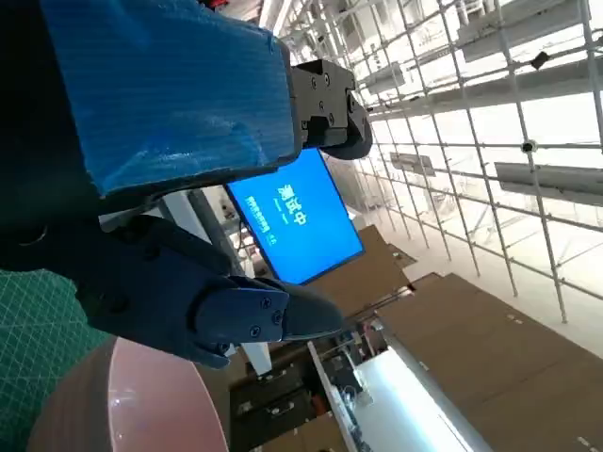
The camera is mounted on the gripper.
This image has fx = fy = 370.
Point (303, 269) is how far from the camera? About 51.9 in.
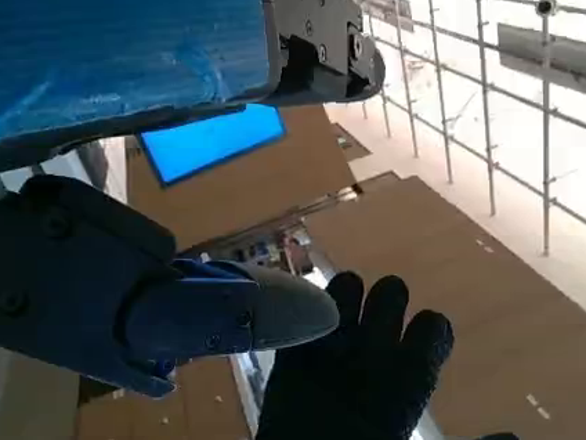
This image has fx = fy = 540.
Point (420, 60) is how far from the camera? About 153.9 in.
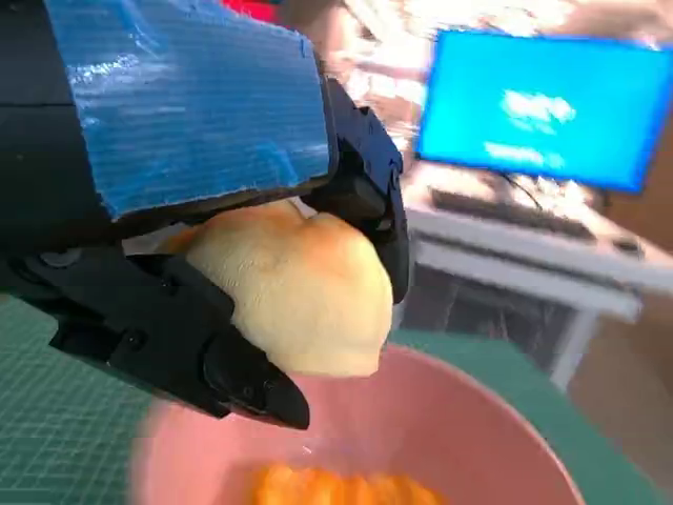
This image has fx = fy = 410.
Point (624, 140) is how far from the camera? About 38.8 in.
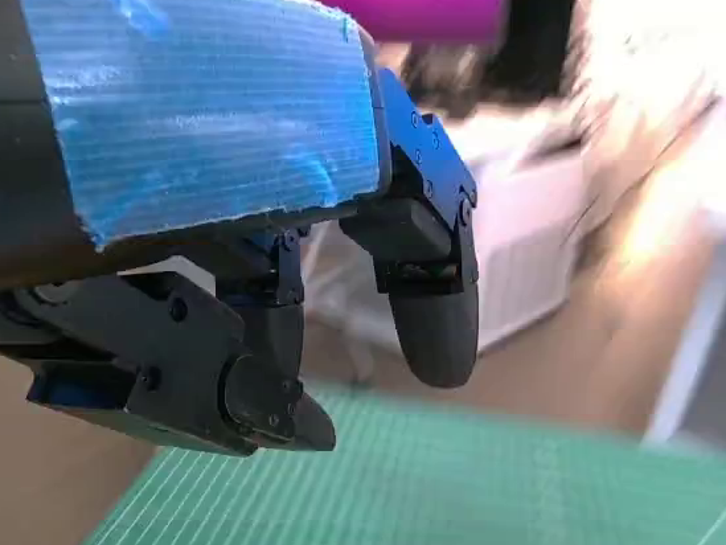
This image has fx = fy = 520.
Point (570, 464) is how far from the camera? About 14.3 in.
